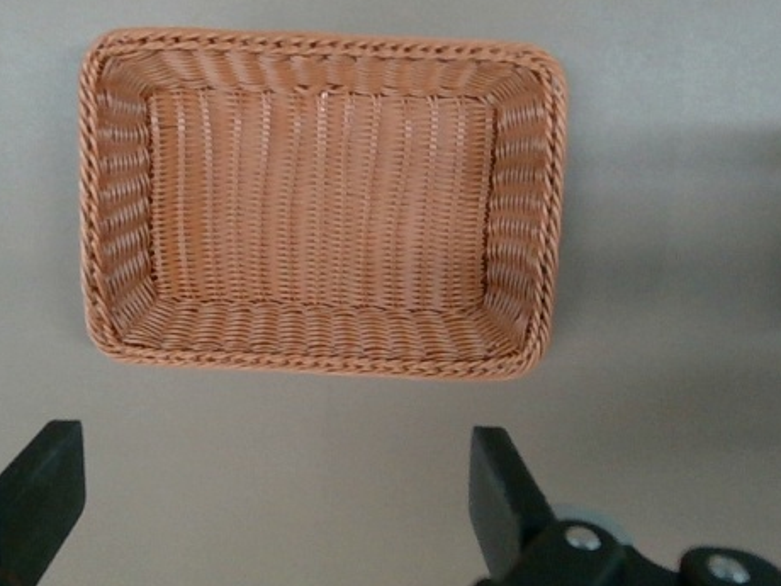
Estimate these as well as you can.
If the jaws kept going straight ahead, would they pass within 5 centimetres of the basket @ column 308, row 201?
(a) Yes
(b) No

(a) Yes

Teleop check — nudging the hand 20 centimetres forward, would it still be short of the basket @ column 308, row 201?
(a) No
(b) Yes

(b) Yes

